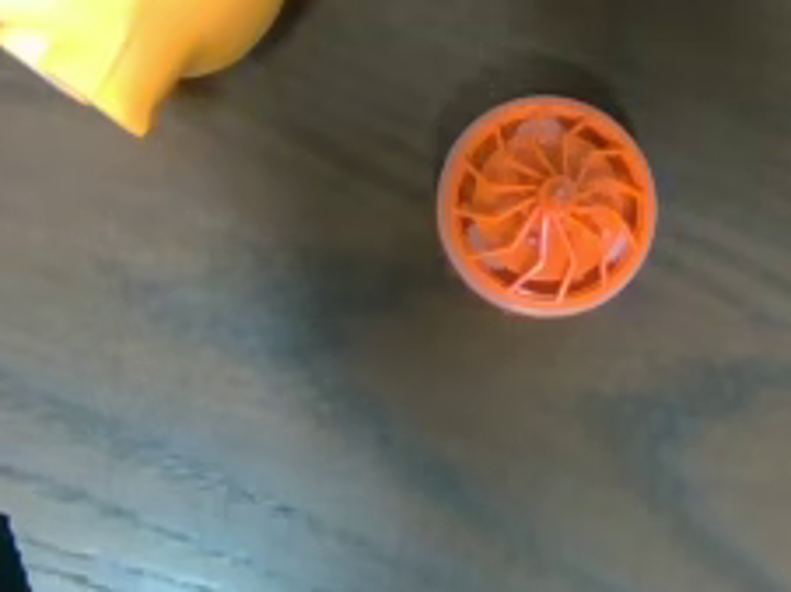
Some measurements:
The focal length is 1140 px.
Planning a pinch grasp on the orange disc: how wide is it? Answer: 2.0 inches wide.
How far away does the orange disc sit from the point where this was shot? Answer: The depth is 10.2 inches.
